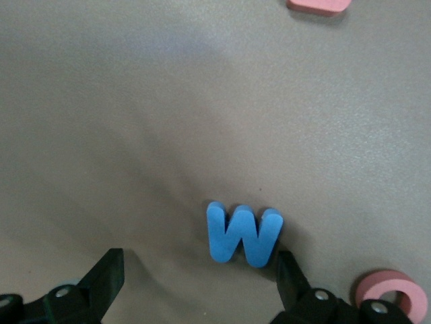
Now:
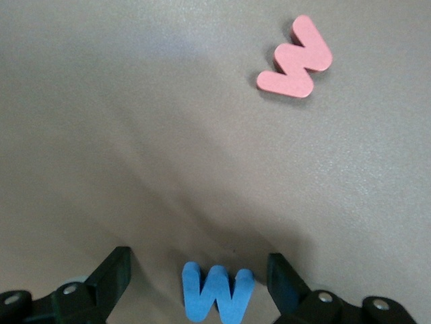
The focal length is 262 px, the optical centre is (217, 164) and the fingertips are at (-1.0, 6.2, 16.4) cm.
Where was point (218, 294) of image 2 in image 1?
[244, 233]
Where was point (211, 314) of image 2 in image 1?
[235, 257]
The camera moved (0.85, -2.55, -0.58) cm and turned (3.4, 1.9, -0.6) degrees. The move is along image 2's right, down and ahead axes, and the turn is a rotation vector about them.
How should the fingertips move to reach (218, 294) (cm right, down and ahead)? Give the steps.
Match in image 1: (244, 233)
Lens distortion: small
Corrected for the turn = (244, 233) rotated by (-3.4, -1.9, 0.6) degrees = (235, 250)
Shift in y = 250 - 294 = -44 px
Pixels from centre = 250 - 164 = 86 px
Depth = (focal length × move down - pixels from centre × move ahead) / shift = (262 × (-2.55) - 86 × (-0.58)) / (-44) = (-668.1 - (-49.88)) / (-44) = -618.22 / (-44) = 14.1 cm
Right of the camera = (x - centre x) × depth / focal length = (218 - 217) × 14.1 / 262 = 0.1 cm
Down from the camera = (y - centre y) × depth / focal length = (294 - 164) × 14.1 / 262 = 7.0 cm
Offset = (right, down, depth) - fingertips = (0.1, 7.0, 14.1) - (-1.0, 6.2, 16.4) = (1.1, 0.8, -2.3) cm
If I closed now, would that point be between the fingertips? yes
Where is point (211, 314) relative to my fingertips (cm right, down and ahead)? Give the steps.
Match in image 1: (235, 257)
Lens distortion: small
Corrected for the turn = (235, 257) rotated by (-3.4, -1.9, 0.6) degrees = (226, 275)
Shift in y = 275 - 314 = -39 px
Pixels from centre = 275 - 164 = 111 px
Depth = (focal length × move down - pixels from centre × move ahead) / shift = (262 × (-2.55) - 111 × (-0.58)) / (-39) = (-668.1 - (-64.38)) / (-39) = -603.72 / (-39) = 15.5 cm
Right of the camera = (x - centre x) × depth / focal length = (211 - 217) × 15.5 / 262 = -0.4 cm
Down from the camera = (y - centre y) × depth / focal length = (314 - 164) × 15.5 / 262 = 8.9 cm
Offset = (right, down, depth) - fingertips = (-0.4, 8.9, 15.5) - (-1.0, 6.2, 16.4) = (0.6, 2.7, -0.9) cm
If I closed now, would that point be between the fingertips? no
